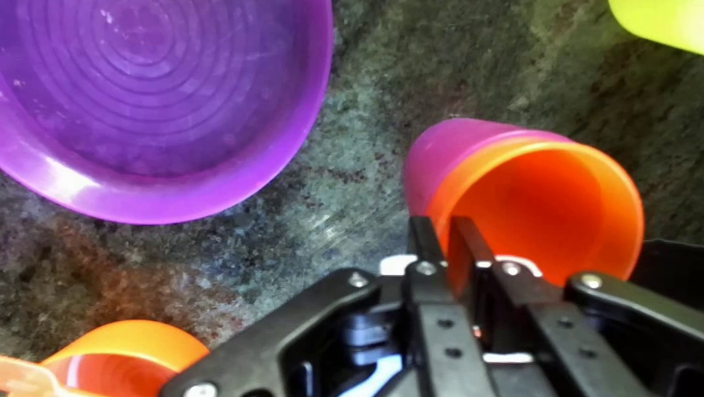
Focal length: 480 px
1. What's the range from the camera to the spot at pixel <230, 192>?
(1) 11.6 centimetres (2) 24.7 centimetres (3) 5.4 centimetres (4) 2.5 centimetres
2
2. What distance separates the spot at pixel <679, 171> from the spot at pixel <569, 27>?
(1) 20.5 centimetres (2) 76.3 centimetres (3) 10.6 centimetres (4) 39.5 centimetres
3
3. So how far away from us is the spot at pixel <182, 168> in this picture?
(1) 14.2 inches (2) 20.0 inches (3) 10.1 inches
3
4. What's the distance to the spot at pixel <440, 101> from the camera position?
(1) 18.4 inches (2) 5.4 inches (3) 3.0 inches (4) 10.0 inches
4
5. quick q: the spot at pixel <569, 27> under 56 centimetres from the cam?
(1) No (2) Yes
2
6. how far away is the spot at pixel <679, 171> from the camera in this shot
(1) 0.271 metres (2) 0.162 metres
1
